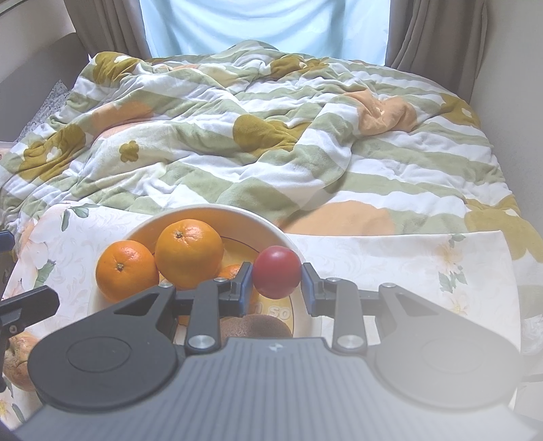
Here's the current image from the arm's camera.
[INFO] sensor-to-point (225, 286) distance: 4.0 inches
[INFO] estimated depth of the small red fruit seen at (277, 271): 5.1 inches
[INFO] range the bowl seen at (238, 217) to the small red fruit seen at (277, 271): 3.9 inches
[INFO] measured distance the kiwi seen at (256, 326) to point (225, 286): 2.6 inches
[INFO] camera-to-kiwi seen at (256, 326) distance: 5.9 inches
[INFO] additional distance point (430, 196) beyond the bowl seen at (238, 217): 8.3 inches
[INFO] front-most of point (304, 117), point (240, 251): point (240, 251)
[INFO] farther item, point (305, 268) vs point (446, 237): point (446, 237)
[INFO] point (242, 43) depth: 37.7 inches
